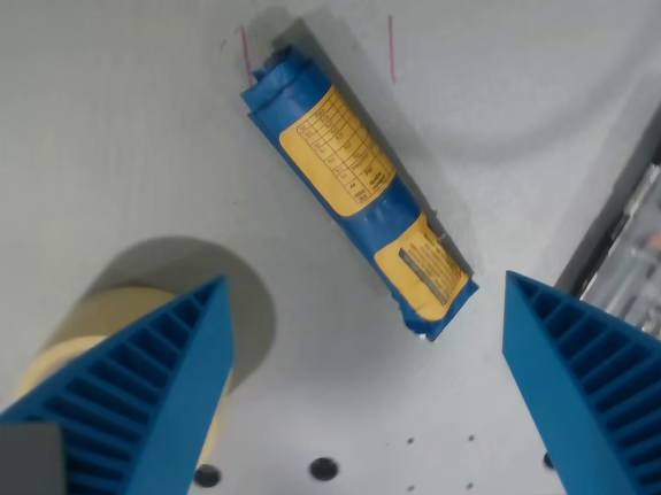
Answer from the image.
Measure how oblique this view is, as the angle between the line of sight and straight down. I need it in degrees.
23°
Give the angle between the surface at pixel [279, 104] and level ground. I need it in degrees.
21°
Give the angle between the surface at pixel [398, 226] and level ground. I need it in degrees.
10°
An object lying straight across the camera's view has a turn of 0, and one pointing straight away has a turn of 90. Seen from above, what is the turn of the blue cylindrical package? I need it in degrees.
54°
